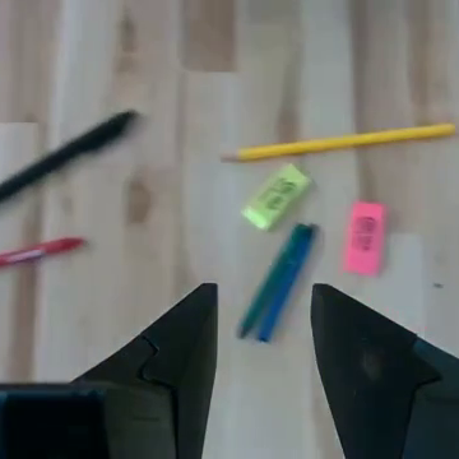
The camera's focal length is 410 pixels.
Q: Across the image, toward the red crayon at (65, 244), which way does the pink eraser at (365, 230) need to go? Left or right?
A: Left
Q: With the red crayon at (65, 244) as the fixed target, is the black pen at (110, 129) moved down or up in the image?
A: Down
Q: Is the pink eraser at (365, 230) narrow enough for gripper fingers that max out at 5 centimetres? Yes or no?
A: Yes
Q: Given that the pink eraser at (365, 230) won't move, must the black pen at (110, 129) go left or right to reach it?
A: Right
Q: Using the pink eraser at (365, 230) as the origin, is the black pen at (110, 129) up or down along the image's vertical axis?
A: Up
